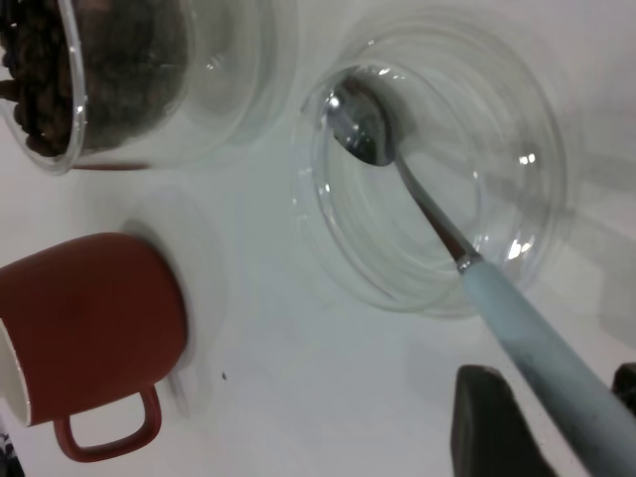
Comparing the spot at (342, 454) with the spot at (77, 57), the nearer to the camera is the spot at (77, 57).
The offset in depth of the spot at (121, 430) relative to the spot at (616, 224) is 325 mm.
Of the spot at (612, 284) and the spot at (237, 125), the one farther from the camera is the spot at (237, 125).
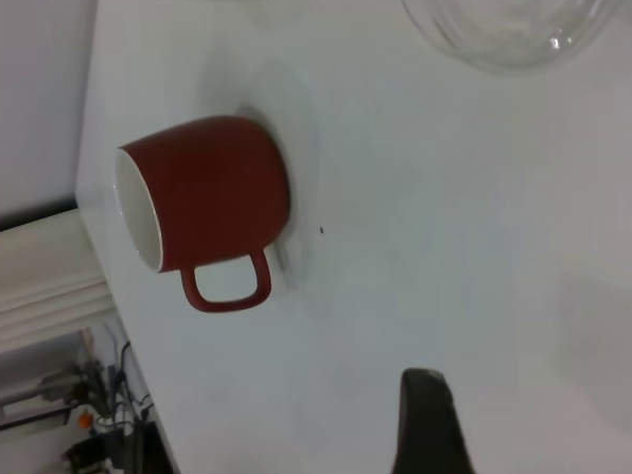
Comparing the spot at (614, 38) with the spot at (161, 384), the nearer to the camera is the spot at (614, 38).
The offset in depth of the spot at (106, 437) relative to the spot at (322, 64) is 1799 mm.
Of the spot at (503, 431) and the spot at (194, 402), the one farther from the camera is the spot at (194, 402).
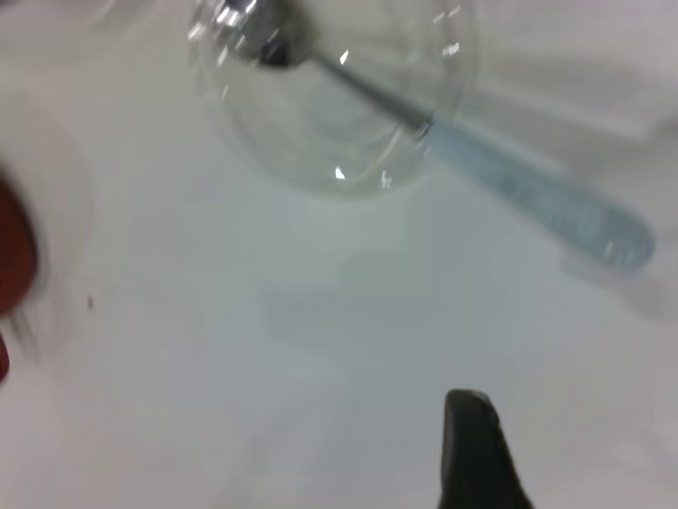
Comparing the spot at (323, 216) with the spot at (461, 158), the nearer to the camera is the spot at (461, 158).
